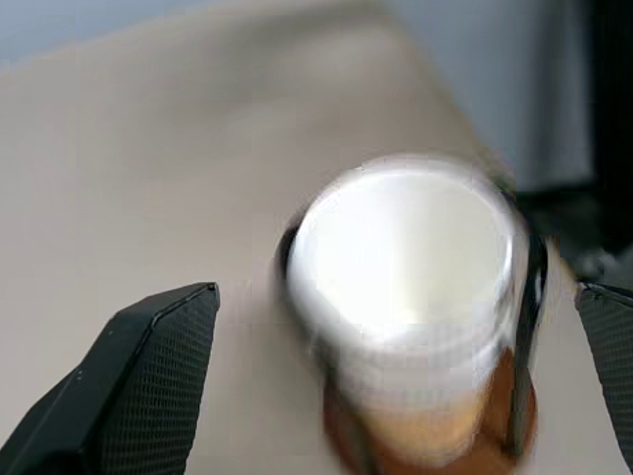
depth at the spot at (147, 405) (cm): 7.1
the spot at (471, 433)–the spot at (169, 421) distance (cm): 18.6
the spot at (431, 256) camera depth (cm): 19.9
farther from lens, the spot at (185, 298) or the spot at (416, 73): spot at (416, 73)
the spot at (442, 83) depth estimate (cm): 42.8
